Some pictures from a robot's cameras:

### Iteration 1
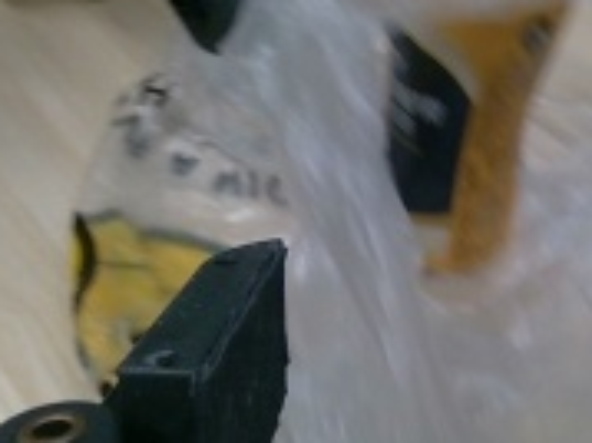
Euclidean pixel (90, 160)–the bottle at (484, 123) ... 7 in
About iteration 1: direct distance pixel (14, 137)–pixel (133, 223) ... 3 in
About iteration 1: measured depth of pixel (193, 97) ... 14 in

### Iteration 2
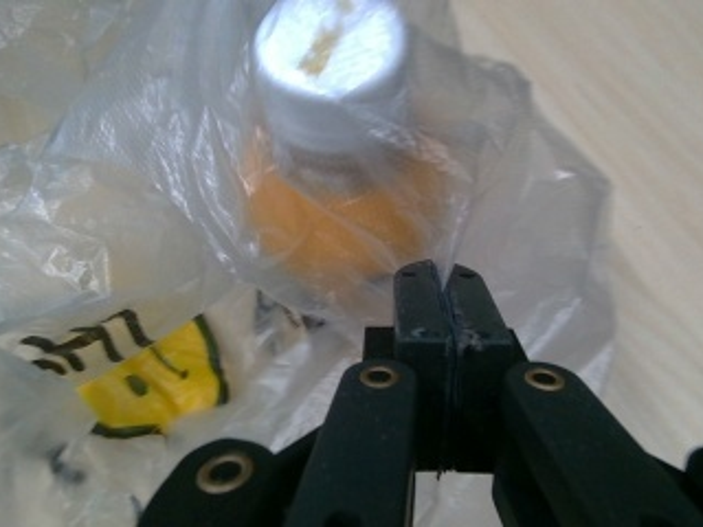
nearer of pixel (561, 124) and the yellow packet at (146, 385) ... The yellow packet at (146, 385)
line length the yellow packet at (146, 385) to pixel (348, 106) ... 7 in
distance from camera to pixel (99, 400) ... 9 in
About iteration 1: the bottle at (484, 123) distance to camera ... 9 in
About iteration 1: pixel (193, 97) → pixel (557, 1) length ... 8 in

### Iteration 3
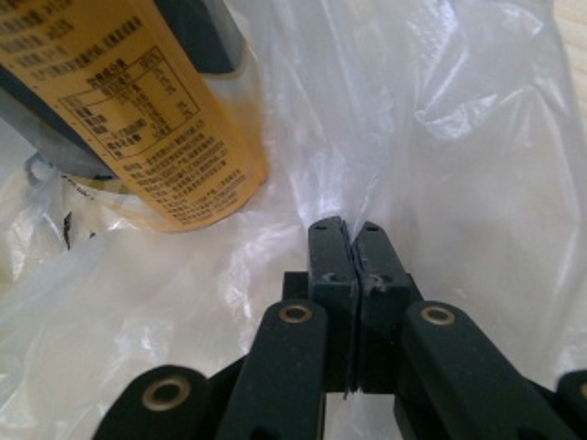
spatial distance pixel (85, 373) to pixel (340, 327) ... 3 in
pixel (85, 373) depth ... 4 in

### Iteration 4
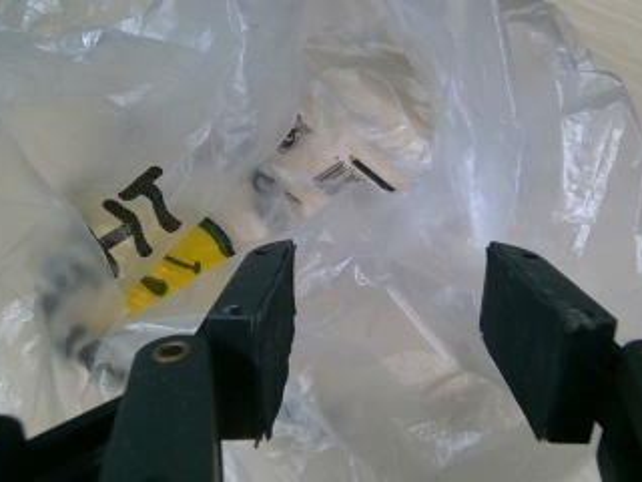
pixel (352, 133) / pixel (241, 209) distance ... 3 in
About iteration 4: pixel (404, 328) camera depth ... 6 in
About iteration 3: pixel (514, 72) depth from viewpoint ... 5 in
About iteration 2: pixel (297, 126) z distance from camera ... 3 in
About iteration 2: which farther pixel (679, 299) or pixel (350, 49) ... Pixel (679, 299)
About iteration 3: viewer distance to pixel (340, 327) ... 3 in
